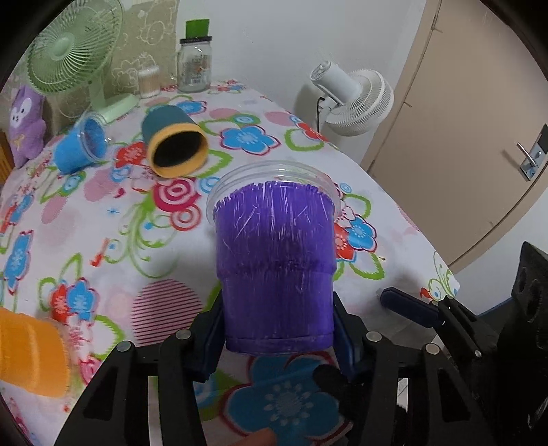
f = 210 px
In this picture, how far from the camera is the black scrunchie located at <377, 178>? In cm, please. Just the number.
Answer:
not visible
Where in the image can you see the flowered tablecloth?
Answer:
<103, 220>
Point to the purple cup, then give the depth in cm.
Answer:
<276, 261>, 8.2 cm
